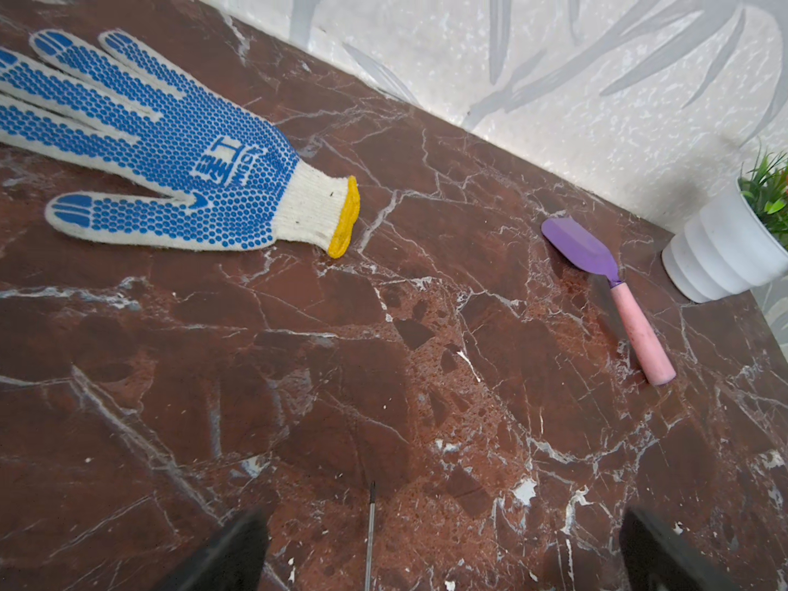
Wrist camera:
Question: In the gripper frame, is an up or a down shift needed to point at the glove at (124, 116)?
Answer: Up

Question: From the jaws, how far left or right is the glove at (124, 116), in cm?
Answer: 20.0 centimetres left

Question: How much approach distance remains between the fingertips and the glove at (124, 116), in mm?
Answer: Roughly 204 millimetres

